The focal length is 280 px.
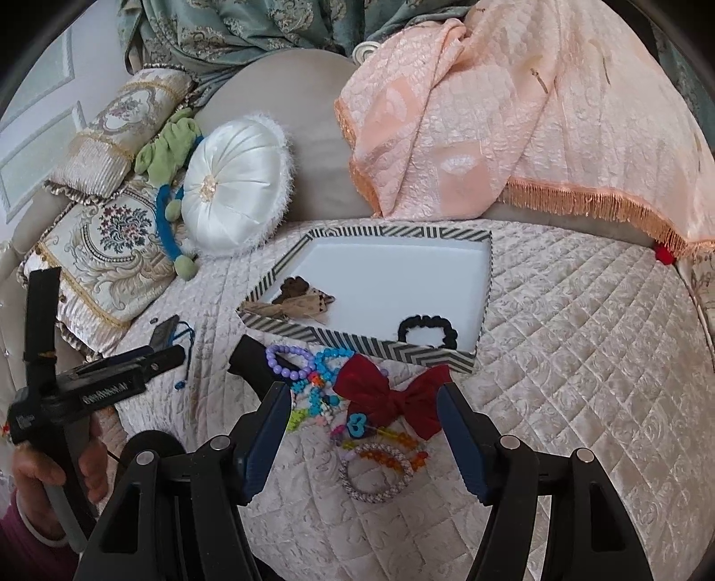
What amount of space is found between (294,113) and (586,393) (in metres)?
0.750

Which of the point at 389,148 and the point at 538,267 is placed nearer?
the point at 538,267

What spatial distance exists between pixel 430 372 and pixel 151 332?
58.8cm

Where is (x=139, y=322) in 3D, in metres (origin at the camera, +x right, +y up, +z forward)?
(-0.570, -0.014, 0.544)

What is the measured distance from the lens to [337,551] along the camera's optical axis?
0.164m

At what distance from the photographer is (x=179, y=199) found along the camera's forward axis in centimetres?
63.6

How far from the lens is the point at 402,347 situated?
10.35 inches

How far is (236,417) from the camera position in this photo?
11.09 inches

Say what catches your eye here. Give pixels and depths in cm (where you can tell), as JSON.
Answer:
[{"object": "black scrunchie", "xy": [427, 330], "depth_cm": 30.6}, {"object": "red bow", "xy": [389, 396], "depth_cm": 23.7}, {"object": "striped box", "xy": [485, 286]}, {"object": "beige bow", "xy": [293, 307], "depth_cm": 35.7}, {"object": "bed", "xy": [581, 358], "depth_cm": 22.4}]

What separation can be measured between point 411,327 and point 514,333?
0.119 meters

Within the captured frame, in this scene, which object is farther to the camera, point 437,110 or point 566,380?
point 437,110

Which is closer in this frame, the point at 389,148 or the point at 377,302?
the point at 377,302

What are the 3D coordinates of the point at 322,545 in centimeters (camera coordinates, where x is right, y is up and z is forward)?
(-3.1, -19.0, 17.1)

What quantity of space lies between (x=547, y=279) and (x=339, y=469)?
0.347 meters

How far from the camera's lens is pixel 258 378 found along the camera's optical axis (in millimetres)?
273

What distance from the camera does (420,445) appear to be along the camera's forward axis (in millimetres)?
212

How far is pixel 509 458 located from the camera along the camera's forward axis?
0.209ft

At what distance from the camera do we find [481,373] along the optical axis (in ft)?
0.828
